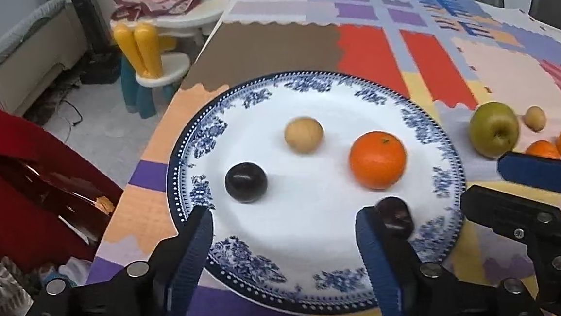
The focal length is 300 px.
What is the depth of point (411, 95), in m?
0.284
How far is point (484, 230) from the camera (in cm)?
17.5
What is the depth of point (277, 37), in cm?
37.3
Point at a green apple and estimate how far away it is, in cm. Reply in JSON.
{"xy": [494, 127], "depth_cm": 19.9}
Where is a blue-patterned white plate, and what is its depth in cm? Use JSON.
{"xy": [286, 250], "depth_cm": 17.0}
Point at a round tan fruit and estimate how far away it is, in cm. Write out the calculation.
Pixel: (305, 131)
Edge pixels: (290, 121), (317, 147)
Size in the image = sqrt((317 - 290)**2 + (147 - 121)**2) = 37 px
Physical size ~ 2.7 cm
Distance = focal length * physical size / size in the image = 300 * 2.7 / 37 = 21.9 cm
